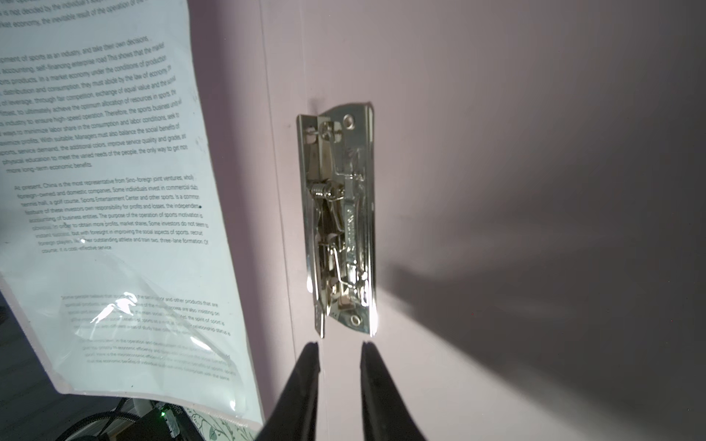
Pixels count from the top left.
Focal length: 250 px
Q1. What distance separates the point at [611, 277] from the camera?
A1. Estimated at 67 millimeters.

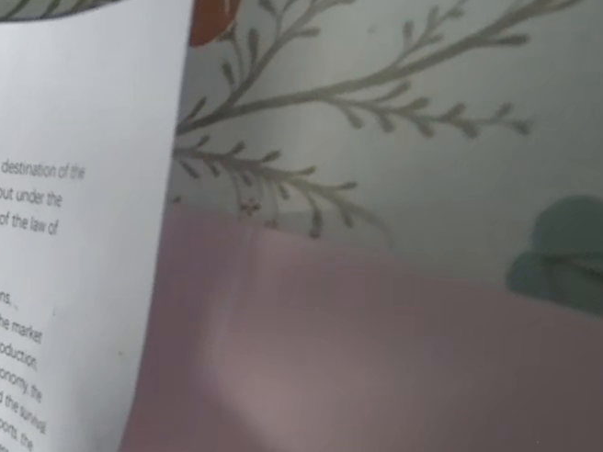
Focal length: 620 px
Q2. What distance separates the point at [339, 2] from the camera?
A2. Estimated at 119 millimeters.

